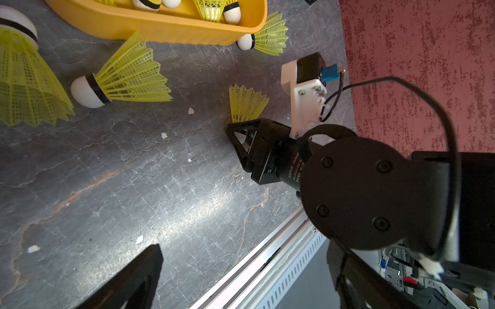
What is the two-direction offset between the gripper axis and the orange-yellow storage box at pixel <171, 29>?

7.6 cm to the left and 11.3 cm up

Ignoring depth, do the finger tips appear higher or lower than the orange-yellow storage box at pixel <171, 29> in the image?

lower

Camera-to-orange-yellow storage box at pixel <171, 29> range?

17.8 cm

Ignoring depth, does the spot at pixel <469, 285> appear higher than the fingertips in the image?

no

